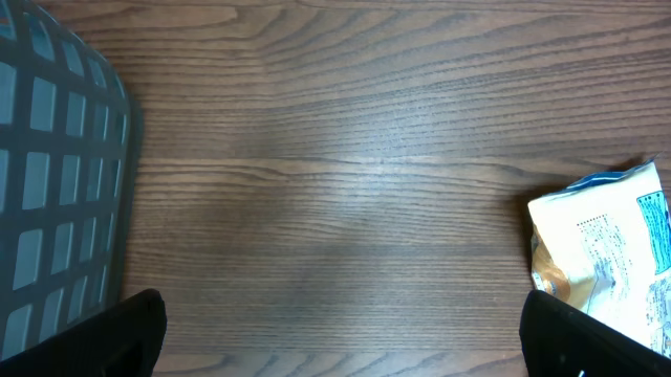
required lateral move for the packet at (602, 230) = right
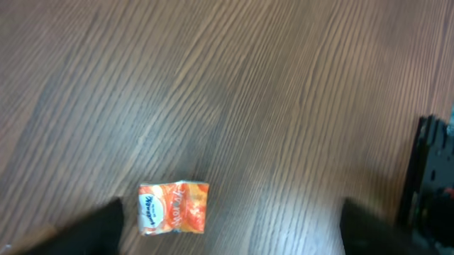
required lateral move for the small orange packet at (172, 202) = left
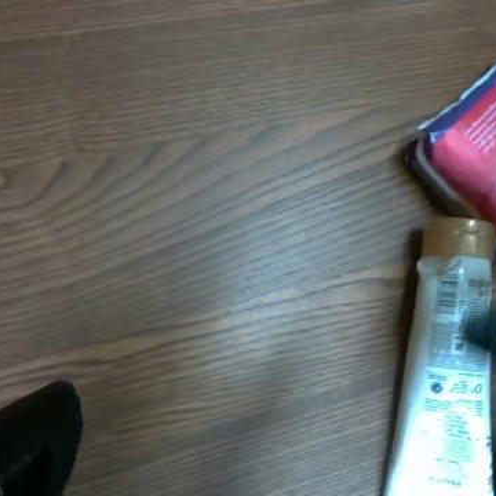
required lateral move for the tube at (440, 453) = right
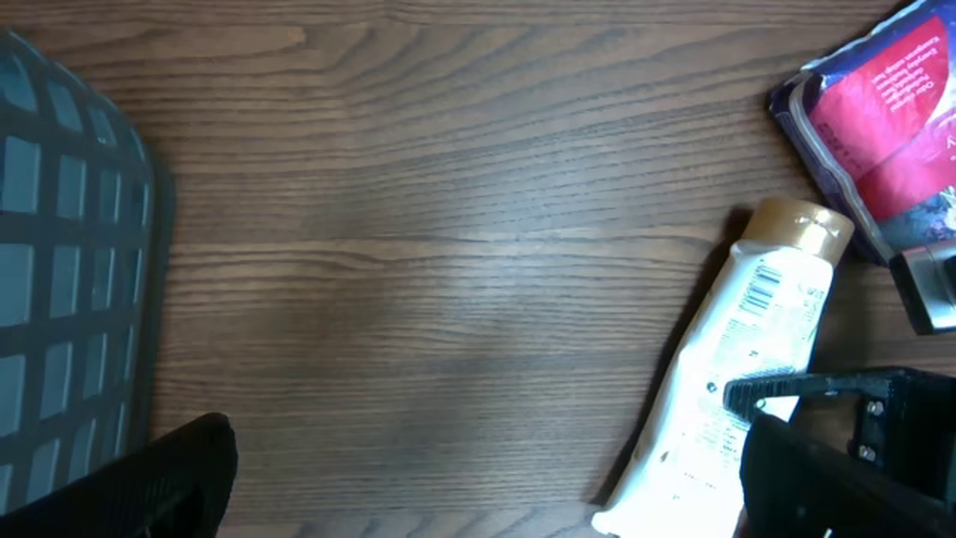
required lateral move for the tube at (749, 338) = right
